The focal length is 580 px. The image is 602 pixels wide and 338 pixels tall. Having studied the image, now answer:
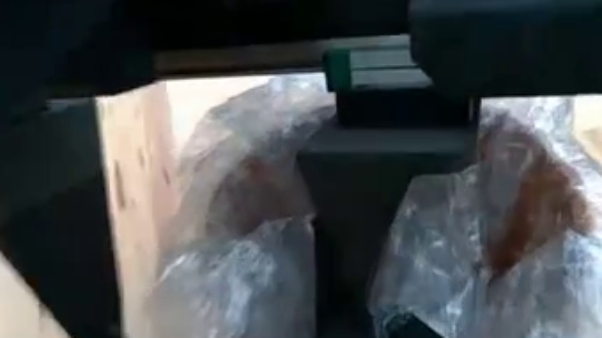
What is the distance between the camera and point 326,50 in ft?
0.434

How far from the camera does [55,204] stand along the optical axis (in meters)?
0.167

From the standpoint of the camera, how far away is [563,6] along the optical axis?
0.280 ft

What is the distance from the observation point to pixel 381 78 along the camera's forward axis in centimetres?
12.8

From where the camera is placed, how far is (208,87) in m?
0.349

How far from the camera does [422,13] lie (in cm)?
9.5

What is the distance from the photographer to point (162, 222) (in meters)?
0.277

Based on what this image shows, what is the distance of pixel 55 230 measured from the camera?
16.7cm

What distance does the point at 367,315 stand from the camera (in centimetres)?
9.8
